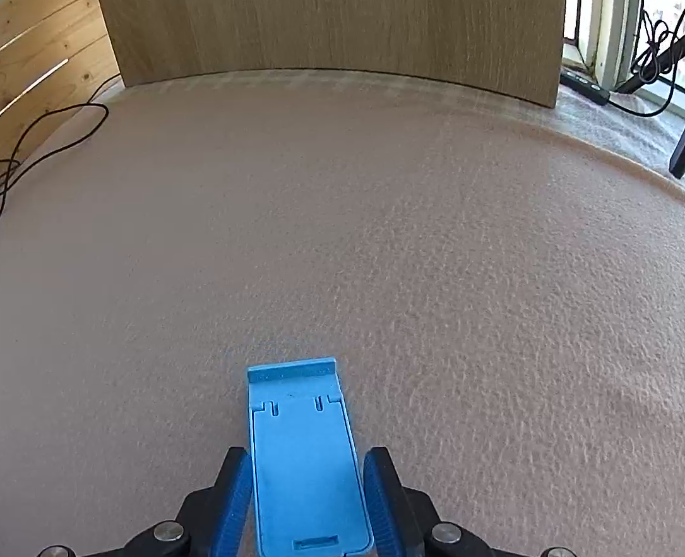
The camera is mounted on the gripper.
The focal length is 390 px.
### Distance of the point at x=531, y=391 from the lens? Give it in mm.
Approximately 139 mm

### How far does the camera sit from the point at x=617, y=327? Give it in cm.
Approximately 15.0 cm

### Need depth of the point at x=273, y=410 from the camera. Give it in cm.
Approximately 13.6 cm

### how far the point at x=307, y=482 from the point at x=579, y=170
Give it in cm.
Approximately 24.4 cm

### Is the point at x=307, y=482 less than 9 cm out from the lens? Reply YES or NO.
NO

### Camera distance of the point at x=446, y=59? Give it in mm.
Approximately 292 mm

